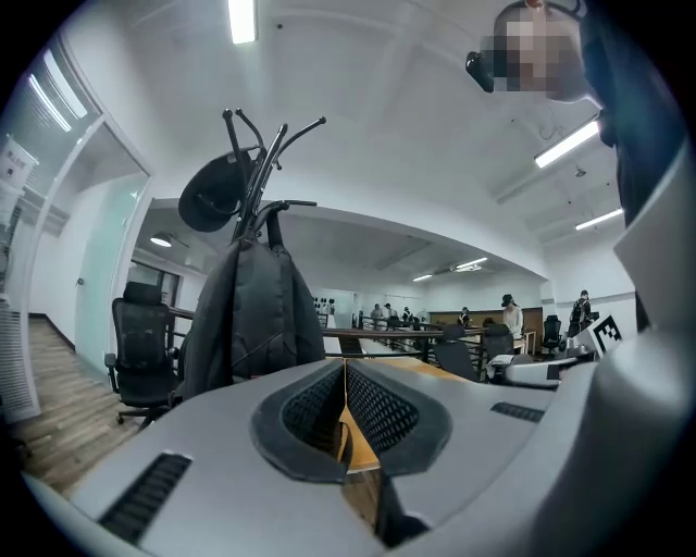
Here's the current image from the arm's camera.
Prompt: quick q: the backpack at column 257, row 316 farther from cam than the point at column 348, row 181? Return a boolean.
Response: False

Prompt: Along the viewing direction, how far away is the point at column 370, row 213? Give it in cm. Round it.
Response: 154 cm.

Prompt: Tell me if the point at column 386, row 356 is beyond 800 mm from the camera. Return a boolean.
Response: True

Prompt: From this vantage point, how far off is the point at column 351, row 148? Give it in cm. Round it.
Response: 175 cm.

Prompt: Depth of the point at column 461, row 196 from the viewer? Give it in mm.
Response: 2016 mm.

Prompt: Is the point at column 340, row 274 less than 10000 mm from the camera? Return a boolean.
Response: True

